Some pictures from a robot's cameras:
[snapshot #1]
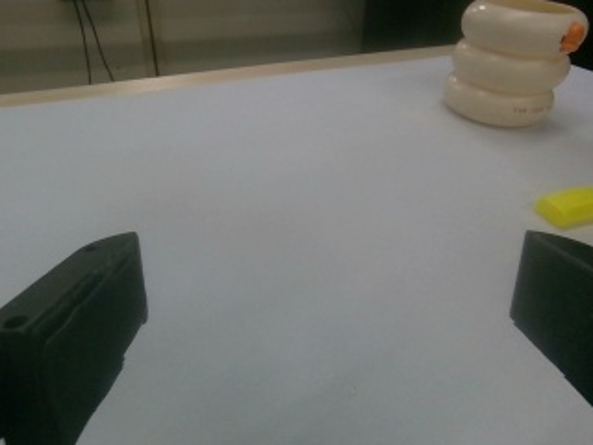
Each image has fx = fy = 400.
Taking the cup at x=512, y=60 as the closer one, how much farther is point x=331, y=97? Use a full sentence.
Relative to the camera, point x=331, y=97 is deeper than the cup at x=512, y=60 by 7.1 centimeters.
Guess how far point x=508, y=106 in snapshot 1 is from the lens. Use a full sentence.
Relative to the camera, point x=508, y=106 in snapshot 1 sits at a depth of 36.5 centimeters.
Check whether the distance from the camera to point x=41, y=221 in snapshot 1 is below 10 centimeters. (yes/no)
no
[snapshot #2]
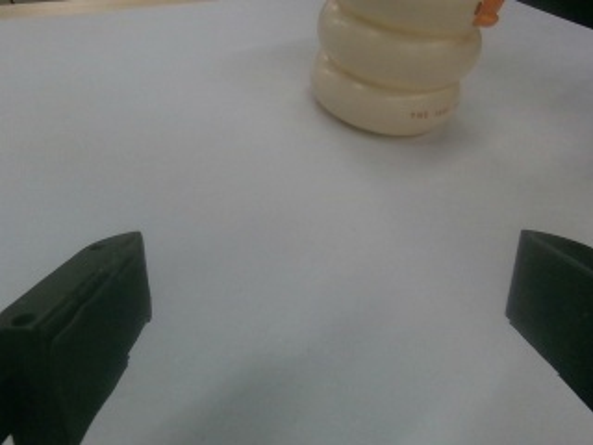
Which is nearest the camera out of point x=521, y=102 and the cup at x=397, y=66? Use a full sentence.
The nearer to the camera, of point x=521, y=102 and the cup at x=397, y=66, is the cup at x=397, y=66.
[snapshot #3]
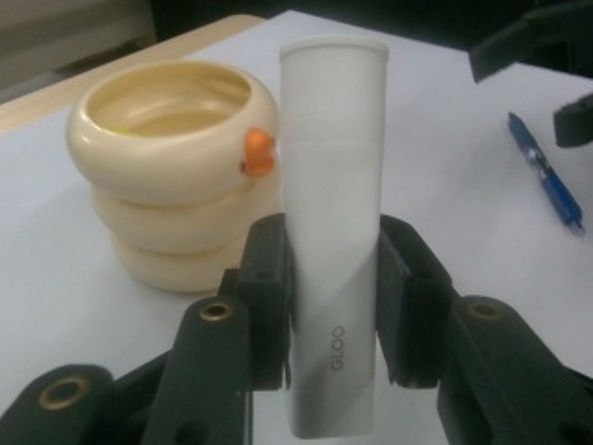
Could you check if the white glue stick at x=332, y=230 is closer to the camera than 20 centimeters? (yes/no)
yes
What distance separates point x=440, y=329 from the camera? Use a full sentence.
The depth of point x=440, y=329 is 7.7 centimeters.
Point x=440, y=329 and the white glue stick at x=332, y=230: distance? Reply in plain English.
Straight-line distance, point x=440, y=329 to the white glue stick at x=332, y=230: 2.9 centimeters.
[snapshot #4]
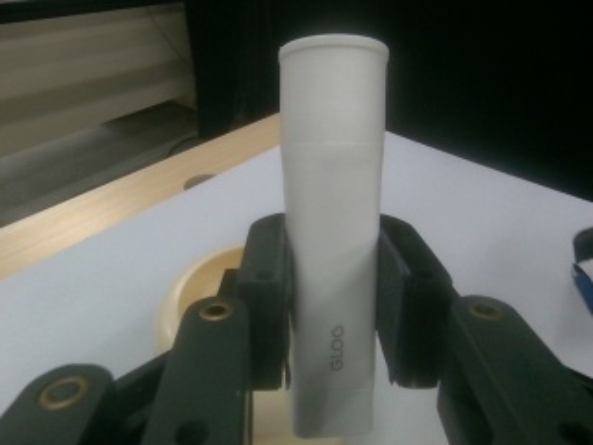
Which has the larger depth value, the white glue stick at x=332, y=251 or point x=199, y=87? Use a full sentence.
Of the white glue stick at x=332, y=251 and point x=199, y=87, the more distant from the viewpoint is point x=199, y=87.
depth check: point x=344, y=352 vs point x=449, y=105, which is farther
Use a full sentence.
Comparing how far point x=344, y=352 and point x=449, y=105 are from the camera, the farther is point x=449, y=105.
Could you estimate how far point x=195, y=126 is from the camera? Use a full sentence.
From the lens, point x=195, y=126 is about 207.5 centimeters away.
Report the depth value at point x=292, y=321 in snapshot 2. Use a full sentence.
The estimated depth of point x=292, y=321 in snapshot 2 from the camera is 16.1 centimeters.
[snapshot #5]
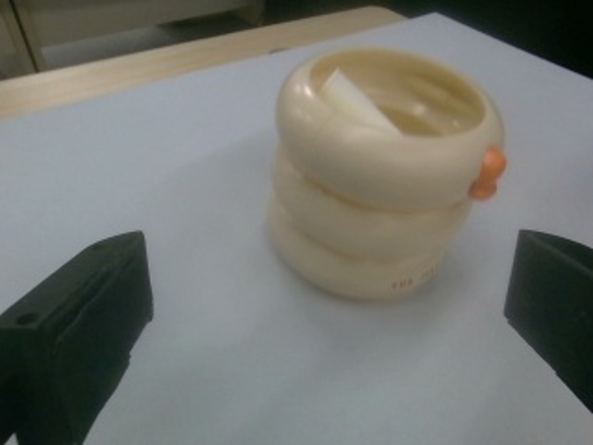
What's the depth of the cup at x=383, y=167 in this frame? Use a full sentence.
From the lens, the cup at x=383, y=167 is about 15.0 centimeters away.
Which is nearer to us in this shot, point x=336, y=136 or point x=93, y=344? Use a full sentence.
Of point x=93, y=344 and point x=336, y=136, the one nearer the lens is point x=93, y=344.
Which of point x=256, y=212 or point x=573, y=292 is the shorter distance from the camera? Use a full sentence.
Depth-wise, of point x=256, y=212 and point x=573, y=292, the nearer is point x=573, y=292.
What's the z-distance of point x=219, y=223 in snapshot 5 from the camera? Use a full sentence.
Along the camera's viewing axis, point x=219, y=223 in snapshot 5 is 24.0 centimeters out.
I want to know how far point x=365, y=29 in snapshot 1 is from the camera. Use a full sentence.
Looking through the camera, point x=365, y=29 in snapshot 1 is about 166.2 centimeters away.
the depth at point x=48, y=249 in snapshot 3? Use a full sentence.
The range from the camera to point x=48, y=249 in snapshot 3 is 24.9 centimeters.
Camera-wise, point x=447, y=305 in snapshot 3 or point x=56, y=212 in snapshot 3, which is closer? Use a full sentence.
Checking point x=447, y=305 in snapshot 3 against point x=56, y=212 in snapshot 3, the one with less depth is point x=447, y=305 in snapshot 3.
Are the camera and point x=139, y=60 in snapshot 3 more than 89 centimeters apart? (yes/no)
no
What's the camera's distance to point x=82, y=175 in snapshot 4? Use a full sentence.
By my estimate, point x=82, y=175 in snapshot 4 is 166.3 centimeters from the camera.
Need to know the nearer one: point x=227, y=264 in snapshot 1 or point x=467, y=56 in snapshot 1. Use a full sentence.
In the comparison between point x=227, y=264 in snapshot 1 and point x=467, y=56 in snapshot 1, the closer to the camera is point x=227, y=264 in snapshot 1.
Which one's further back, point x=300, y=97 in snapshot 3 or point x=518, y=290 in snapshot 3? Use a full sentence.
Of the two, point x=300, y=97 in snapshot 3 and point x=518, y=290 in snapshot 3, the farther is point x=518, y=290 in snapshot 3.
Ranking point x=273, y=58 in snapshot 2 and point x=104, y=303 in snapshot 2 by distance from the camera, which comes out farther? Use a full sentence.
Measured from the camera, the farther of point x=273, y=58 in snapshot 2 and point x=104, y=303 in snapshot 2 is point x=273, y=58 in snapshot 2.
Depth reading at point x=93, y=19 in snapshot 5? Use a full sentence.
The camera is separated from point x=93, y=19 in snapshot 5 by 130.5 centimeters.
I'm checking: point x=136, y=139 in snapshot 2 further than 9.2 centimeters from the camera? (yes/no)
yes
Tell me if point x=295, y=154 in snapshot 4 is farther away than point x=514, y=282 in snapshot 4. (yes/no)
no
